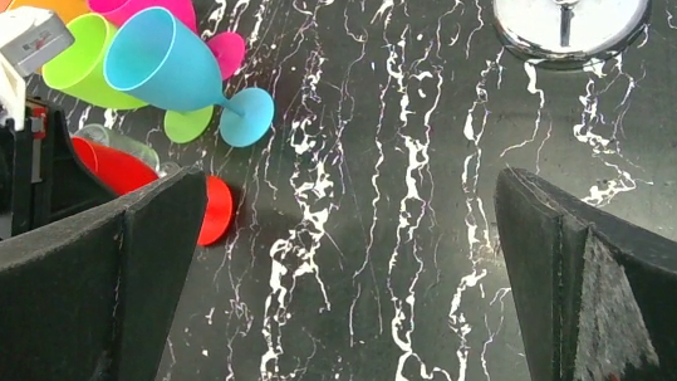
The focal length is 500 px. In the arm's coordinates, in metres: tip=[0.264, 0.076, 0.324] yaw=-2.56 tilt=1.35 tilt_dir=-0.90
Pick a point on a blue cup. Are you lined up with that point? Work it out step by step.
Blue cup: pixel (181, 74)
Spot straight below the gripper: (506, 290)
Gap right in the image ~ -0.240 m
Gap up in the image ~ 0.181 m
Image right, in the arm's axes = (cos(yaw), sin(yaw)) = (cos(-2.56), sin(-2.56)) = (-0.836, -0.549)
Image up, in the arm's axes = (-sin(yaw), cos(yaw)) = (0.549, -0.836)
Move = gap right * image right + gap up * image up = -0.240 * (-0.836, -0.549) + 0.181 * (0.549, -0.836) = (0.300, -0.020) m
New position = tip + move = (0.264, 0.076) + (0.300, -0.020) = (0.564, 0.056) m
Distance to move = sqrt(0.300**2 + (-0.020)**2) = 0.301 m
Lined up (within 0.02 m)? 0.301 >= 0.02, so no
